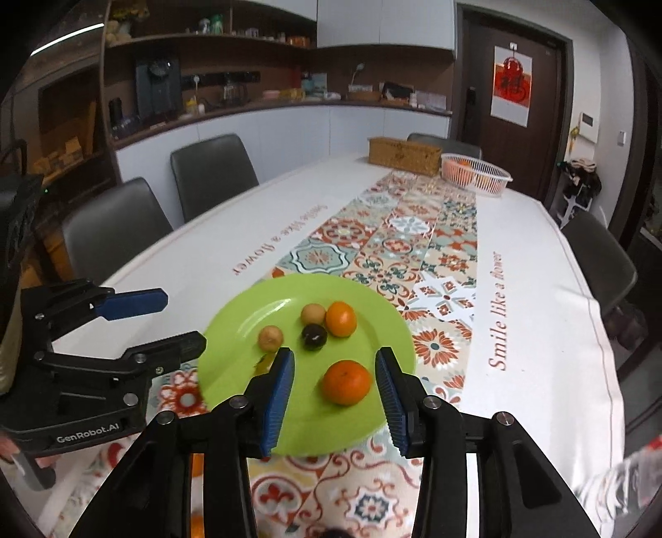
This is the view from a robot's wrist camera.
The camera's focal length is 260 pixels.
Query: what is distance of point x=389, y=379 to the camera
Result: approximately 9 cm
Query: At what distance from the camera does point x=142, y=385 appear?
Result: approximately 9 cm
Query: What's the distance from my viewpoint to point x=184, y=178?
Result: approximately 81 cm
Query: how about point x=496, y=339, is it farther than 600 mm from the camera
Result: no
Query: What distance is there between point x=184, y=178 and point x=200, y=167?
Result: approximately 9 cm
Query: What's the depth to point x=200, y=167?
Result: approximately 86 cm
